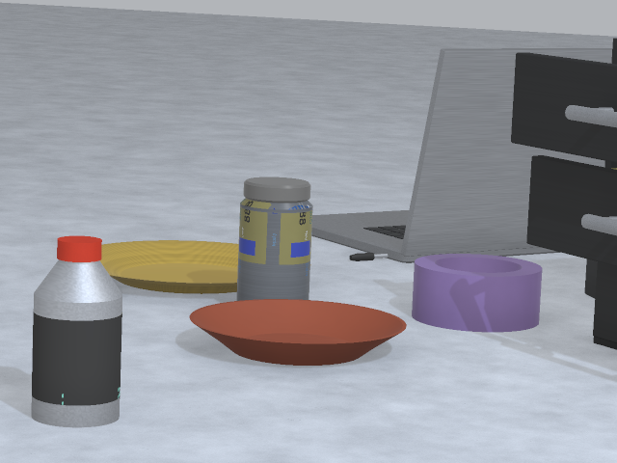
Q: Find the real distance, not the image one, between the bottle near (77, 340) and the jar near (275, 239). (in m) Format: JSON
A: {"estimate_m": 0.40}
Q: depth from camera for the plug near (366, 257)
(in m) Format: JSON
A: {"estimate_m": 2.04}
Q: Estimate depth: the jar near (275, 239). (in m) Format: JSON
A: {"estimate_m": 1.73}
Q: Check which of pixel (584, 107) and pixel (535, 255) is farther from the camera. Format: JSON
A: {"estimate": "pixel (535, 255)"}
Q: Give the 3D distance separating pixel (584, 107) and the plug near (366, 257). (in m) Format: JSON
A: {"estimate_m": 0.59}
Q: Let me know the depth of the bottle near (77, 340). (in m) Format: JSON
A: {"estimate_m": 1.35}
